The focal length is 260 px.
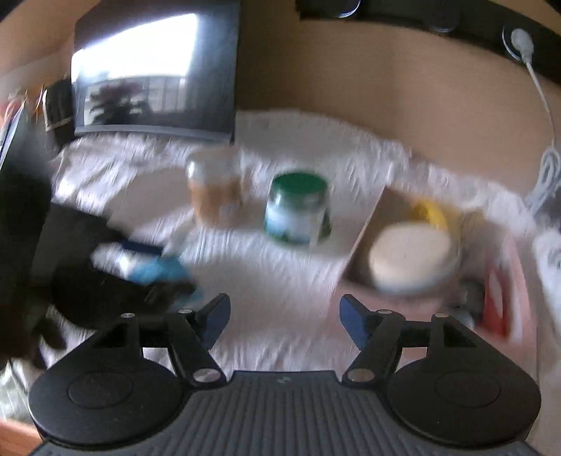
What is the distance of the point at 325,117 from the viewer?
1.296 ft

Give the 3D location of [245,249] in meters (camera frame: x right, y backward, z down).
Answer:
(-0.047, -0.320, 0.017)

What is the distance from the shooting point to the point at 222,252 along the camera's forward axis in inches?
12.44

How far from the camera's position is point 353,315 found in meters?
0.106

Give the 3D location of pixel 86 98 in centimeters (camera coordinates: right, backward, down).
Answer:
(-59.7, -53.5, -41.2)

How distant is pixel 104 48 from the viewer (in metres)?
0.412

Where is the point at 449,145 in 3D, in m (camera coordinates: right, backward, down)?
(0.262, -0.338, -0.144)

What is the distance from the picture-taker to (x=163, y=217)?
367 millimetres

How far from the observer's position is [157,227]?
349 millimetres

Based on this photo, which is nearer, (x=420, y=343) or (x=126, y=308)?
(x=420, y=343)

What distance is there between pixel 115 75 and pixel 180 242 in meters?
0.481

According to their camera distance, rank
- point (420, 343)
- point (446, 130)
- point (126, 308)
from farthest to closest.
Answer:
1. point (446, 130)
2. point (126, 308)
3. point (420, 343)

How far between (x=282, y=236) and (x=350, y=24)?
355 millimetres

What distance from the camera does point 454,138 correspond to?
1.075ft

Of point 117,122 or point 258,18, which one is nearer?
point 258,18

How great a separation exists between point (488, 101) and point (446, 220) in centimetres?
22.4

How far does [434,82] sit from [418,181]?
0.537 feet

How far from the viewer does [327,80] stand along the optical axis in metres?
0.381

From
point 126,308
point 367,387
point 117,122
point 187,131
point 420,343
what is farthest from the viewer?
point 117,122

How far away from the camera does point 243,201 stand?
0.399 meters

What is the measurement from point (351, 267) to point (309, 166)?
9.19 inches

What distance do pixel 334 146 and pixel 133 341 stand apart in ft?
1.295

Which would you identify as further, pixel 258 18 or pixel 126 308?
pixel 258 18
